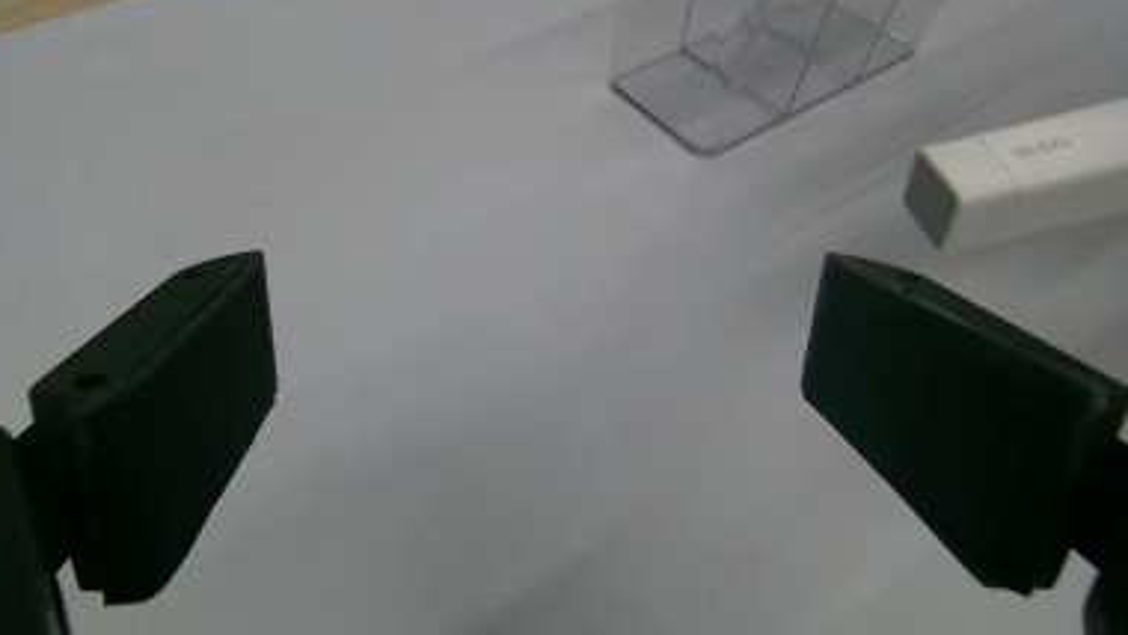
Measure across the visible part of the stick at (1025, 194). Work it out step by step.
Physical size ≈ 2.5 cm
Endpoints: (1009, 128), (1035, 232)
Apparent size = √((1035 - 1009)² + (232 - 128)²) = 107 px
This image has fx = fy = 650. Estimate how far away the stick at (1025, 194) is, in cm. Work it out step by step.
Depth = focal length × physical size / apparent size = 650 × 2.5 / 107 = 15.2 cm
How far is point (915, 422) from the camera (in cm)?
8.3
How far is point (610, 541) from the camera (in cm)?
15.8
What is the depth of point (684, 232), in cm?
21.9
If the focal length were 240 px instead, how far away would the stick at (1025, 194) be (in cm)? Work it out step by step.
Depth = focal length × physical size / apparent size = 240 × 2.5 / 107 = 5.6 cm
